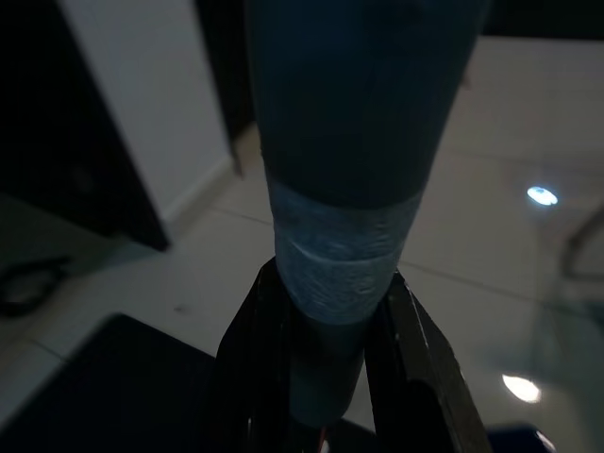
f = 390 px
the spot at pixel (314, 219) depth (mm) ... 56
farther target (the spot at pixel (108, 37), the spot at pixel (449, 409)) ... spot at pixel (108, 37)
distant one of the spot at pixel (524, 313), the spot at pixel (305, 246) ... spot at pixel (524, 313)
